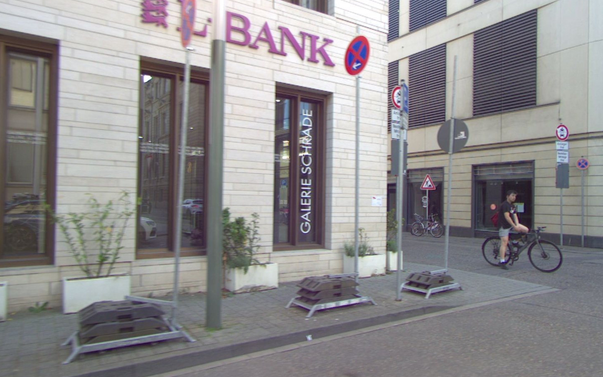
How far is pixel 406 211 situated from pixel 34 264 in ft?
69.0

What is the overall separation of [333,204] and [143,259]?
3.77 metres

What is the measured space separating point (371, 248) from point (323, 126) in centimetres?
268

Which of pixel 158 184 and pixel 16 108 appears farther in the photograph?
pixel 158 184

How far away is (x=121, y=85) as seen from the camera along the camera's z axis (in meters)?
6.05

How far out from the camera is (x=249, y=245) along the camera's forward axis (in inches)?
278

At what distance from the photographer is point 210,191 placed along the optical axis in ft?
15.6

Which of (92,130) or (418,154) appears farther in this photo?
(418,154)

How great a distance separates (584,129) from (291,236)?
14.3 meters

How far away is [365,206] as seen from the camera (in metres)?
8.69

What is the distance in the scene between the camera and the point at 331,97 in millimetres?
8274

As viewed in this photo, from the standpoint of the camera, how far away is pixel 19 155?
10039 millimetres

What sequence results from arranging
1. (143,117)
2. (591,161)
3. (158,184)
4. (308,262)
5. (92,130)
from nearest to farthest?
(92,130) → (308,262) → (143,117) → (591,161) → (158,184)

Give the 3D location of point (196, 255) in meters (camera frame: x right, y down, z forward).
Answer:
(-1.76, 1.08, 6.78)

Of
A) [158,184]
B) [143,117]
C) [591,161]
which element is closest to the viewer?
[143,117]

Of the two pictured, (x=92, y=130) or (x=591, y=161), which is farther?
(x=591, y=161)

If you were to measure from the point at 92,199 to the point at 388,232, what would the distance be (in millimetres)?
5993

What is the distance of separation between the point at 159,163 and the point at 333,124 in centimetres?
1275

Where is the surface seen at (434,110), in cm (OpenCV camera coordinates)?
(715, -404, 2244)

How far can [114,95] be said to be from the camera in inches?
234

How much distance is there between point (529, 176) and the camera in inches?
713

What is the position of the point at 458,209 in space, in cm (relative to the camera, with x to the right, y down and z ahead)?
(790, 103, 2101)

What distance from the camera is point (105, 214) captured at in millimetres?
5860
